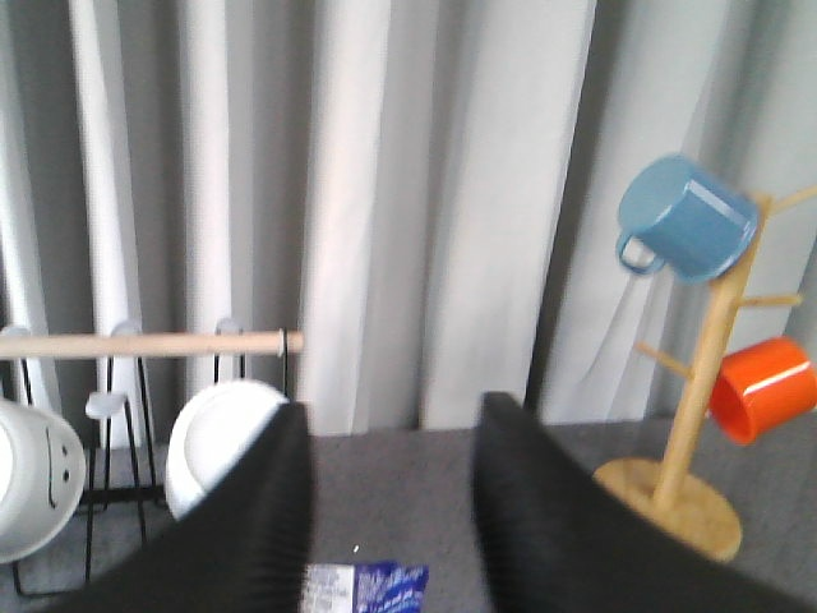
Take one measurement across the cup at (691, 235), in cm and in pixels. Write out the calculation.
Actual size ~ 9.7 cm
Opposite edges: (626, 193), (733, 262)
Size in pixels = sqrt((733 - 626)**2 + (262 - 193)**2) = 127 px
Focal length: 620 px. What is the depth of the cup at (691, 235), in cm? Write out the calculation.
Depth = focal length * actual size / size in pixels = 620 * 9.7 / 127 = 47.4 cm
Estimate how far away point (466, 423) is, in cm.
67.1
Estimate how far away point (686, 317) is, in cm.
67.3
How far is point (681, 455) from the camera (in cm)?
56.8
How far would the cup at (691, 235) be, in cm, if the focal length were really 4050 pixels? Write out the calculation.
Depth = focal length * actual size / size in pixels = 4050 * 9.7 / 127 = 309.3 cm
